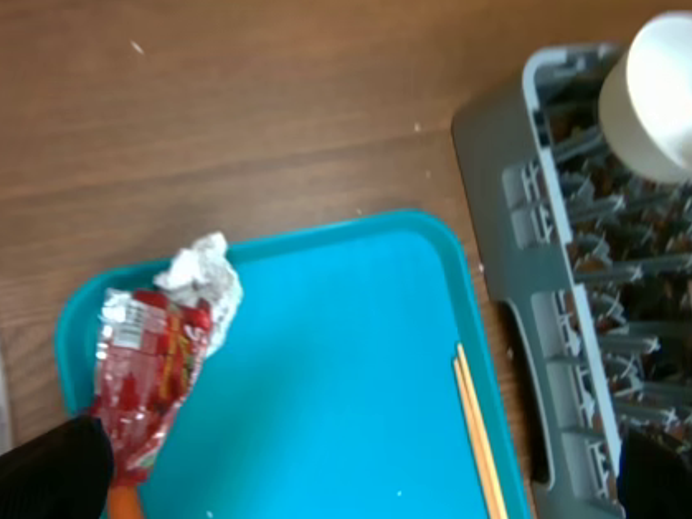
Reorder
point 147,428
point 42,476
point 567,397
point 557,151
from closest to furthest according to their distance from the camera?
point 42,476
point 147,428
point 567,397
point 557,151

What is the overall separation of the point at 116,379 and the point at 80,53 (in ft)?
0.786

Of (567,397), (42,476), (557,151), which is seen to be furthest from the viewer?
(557,151)

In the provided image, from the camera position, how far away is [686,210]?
0.487 metres

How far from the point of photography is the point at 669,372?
16.85 inches

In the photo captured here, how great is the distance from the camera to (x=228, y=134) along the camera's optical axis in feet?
1.378

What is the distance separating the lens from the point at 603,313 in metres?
0.428

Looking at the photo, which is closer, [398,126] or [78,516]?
[78,516]

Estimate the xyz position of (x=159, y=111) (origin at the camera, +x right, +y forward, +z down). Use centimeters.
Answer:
(-14.1, 41.0, -11.2)

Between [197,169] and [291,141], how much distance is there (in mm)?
77

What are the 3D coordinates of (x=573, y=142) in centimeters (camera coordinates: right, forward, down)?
(17.9, 41.3, -9.2)

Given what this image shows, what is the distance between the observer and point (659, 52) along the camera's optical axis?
0.364m

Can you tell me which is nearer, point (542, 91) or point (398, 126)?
point (542, 91)

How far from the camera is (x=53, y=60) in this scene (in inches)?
15.61

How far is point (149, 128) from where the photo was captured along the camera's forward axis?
1.334 feet

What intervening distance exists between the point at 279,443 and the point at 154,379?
0.344 feet

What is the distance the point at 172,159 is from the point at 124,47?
0.306 ft

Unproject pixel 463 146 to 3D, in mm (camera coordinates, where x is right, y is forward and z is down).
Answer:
(99, 449, -96)

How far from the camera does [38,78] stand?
392mm

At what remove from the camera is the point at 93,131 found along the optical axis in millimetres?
397

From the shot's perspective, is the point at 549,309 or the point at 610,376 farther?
the point at 610,376

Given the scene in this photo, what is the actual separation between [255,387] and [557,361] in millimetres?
223

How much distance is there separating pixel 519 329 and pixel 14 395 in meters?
0.365
